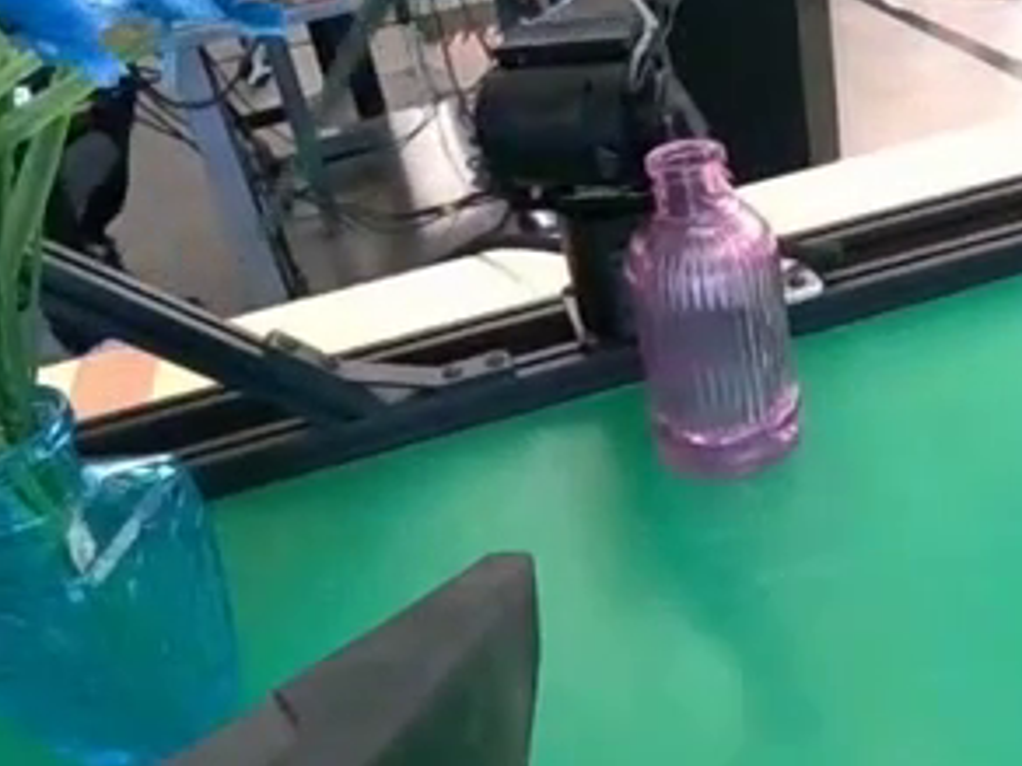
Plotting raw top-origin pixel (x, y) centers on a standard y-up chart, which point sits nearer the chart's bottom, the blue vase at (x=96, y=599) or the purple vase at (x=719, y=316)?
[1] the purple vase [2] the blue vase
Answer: 1
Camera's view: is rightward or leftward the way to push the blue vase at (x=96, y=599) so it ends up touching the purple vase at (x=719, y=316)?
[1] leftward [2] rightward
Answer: 2
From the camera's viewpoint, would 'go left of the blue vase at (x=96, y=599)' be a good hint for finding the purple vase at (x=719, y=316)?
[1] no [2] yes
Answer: 1
